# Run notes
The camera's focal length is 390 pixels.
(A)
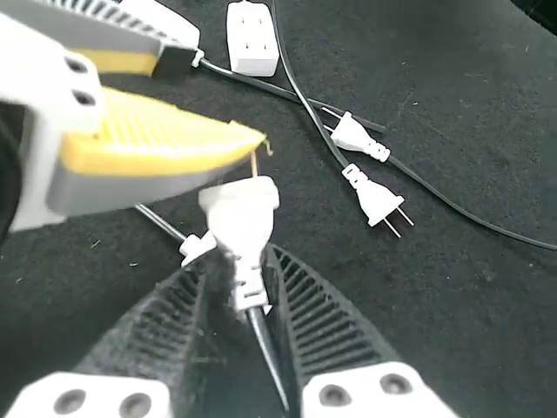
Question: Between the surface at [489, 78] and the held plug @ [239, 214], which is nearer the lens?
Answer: The held plug @ [239, 214].

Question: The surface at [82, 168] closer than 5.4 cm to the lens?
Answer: No.

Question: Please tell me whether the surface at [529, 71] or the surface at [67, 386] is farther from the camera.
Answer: The surface at [529, 71].

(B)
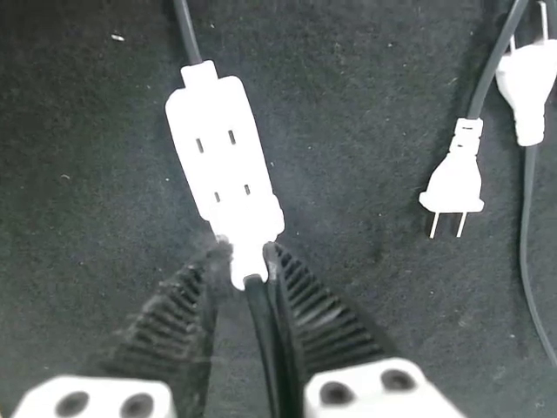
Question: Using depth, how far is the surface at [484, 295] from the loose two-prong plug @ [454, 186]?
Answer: Approx. 7.3 cm.

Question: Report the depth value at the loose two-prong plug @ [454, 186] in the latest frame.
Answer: Approx. 16.1 cm.

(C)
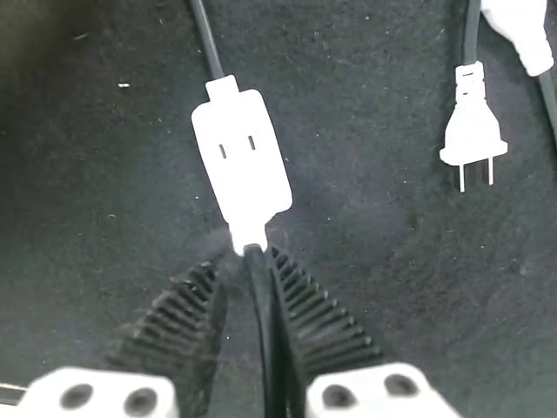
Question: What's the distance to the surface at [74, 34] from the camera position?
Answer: Approx. 14.7 cm.

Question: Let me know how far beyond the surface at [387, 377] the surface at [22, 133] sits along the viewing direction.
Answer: Approx. 8.3 cm.

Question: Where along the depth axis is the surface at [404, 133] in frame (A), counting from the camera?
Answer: Approx. 27.1 cm.

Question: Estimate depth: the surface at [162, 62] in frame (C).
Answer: Approx. 15.2 cm.

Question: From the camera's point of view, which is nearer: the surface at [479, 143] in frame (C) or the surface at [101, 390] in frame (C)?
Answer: The surface at [101, 390] in frame (C).

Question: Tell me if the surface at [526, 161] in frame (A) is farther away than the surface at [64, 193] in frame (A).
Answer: Yes.

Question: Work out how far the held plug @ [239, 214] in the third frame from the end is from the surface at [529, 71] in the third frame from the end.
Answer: Approx. 31.9 cm.

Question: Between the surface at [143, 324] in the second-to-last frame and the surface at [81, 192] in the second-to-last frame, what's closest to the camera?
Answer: The surface at [143, 324] in the second-to-last frame.

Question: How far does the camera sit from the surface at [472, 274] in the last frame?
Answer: Approx. 19.6 cm.

